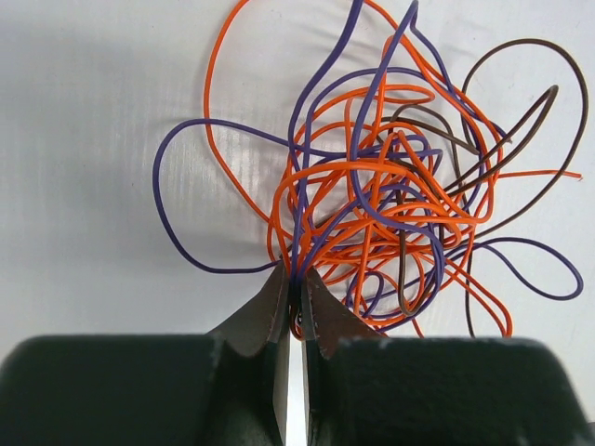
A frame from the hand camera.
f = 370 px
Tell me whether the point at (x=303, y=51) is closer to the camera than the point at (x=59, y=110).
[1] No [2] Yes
[1]
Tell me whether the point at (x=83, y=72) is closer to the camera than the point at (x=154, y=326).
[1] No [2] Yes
[2]
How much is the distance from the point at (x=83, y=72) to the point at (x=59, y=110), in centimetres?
1.5cm
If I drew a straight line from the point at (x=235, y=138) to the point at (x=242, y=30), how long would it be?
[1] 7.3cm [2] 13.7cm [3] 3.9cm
[3]
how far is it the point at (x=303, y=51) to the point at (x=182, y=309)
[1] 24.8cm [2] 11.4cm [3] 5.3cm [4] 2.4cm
[2]
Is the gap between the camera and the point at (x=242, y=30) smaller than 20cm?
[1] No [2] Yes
[2]
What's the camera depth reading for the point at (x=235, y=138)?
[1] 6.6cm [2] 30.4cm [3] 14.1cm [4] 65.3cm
[3]
